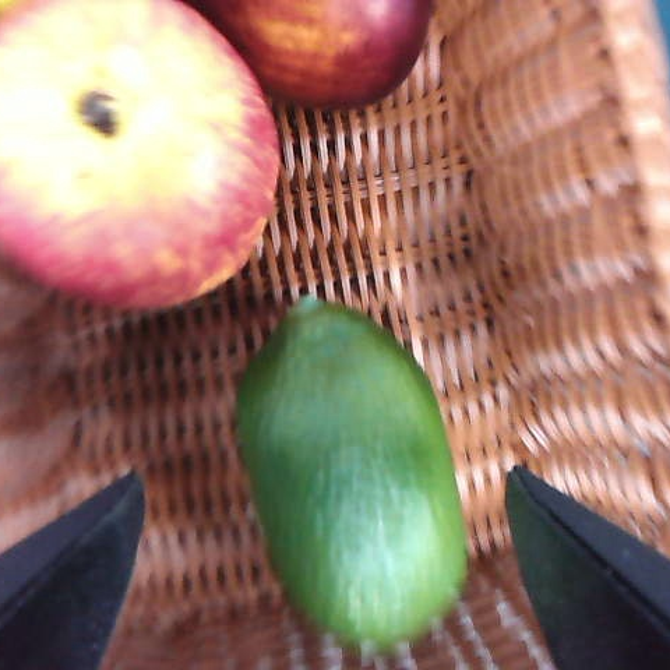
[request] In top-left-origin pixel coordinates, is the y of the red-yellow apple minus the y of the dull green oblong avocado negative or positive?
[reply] negative
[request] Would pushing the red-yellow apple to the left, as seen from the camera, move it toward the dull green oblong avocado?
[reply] no
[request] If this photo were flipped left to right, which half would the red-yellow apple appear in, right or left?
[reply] right
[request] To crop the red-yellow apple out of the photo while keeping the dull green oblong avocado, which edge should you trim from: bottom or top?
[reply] top
